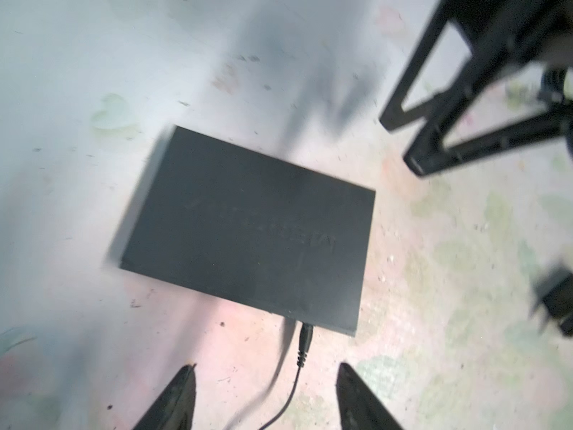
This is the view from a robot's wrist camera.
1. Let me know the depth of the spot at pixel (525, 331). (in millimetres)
It's 217 mm away.
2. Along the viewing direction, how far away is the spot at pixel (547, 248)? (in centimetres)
It's roughly 24.7 cm from the lens.
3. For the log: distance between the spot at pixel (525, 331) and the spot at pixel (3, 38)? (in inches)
Close to 19.6 in.
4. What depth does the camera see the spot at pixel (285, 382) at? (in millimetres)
Close to 164 mm.
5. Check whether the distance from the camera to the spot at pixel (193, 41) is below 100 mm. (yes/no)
No
